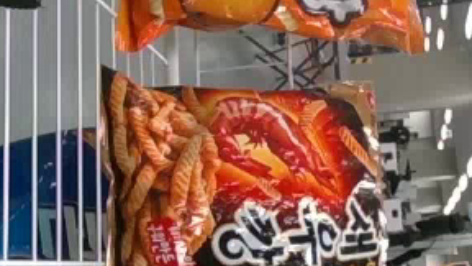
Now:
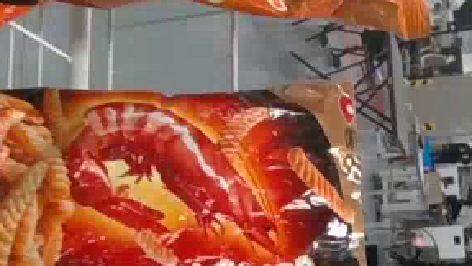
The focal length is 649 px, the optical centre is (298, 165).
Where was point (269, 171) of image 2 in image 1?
[328, 141]
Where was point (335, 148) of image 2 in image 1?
[365, 127]
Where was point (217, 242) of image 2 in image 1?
[302, 185]
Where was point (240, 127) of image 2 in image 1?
[310, 113]
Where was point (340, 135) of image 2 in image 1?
[367, 118]
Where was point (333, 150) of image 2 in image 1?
[364, 128]
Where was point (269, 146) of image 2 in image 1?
[328, 126]
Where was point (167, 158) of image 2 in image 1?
[270, 133]
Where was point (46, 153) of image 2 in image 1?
[197, 130]
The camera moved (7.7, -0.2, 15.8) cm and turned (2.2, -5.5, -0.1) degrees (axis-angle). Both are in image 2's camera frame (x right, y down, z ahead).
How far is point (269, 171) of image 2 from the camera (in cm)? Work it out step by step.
In image 1: (328, 141)
Lens distortion: small
With the camera's turn undone = (328, 141) rotated by (-2.2, 5.5, 0.1) degrees = (391, 166)
Shift in x = 391 - 269 = 122 px
Pixels from centre = 391 - 298 = 93 px
Depth = (focal length × move right - pixels from centre × move ahead) / shift = (649 × 7.7 - 93 × 15.8) / 122 = (4997.3 - 1469.4) / 122 = 3527.9 / 122 = 28.9 cm
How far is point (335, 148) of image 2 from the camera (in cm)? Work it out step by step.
In image 1: (365, 127)
Lens distortion: small
With the camera's turn undone = (365, 127) rotated by (-2.2, 5.5, 0.1) degrees = (429, 152)
Shift in x = 429 - 335 = 94 px
Pixels from centre = 429 - 298 = 131 px
Depth = (focal length × move right - pixels from centre × move ahead) / shift = (649 × 7.7 - 131 × 15.8) / 94 = (4997.3 - 2069.8) / 94 = 2927.5 / 94 = 31.1 cm
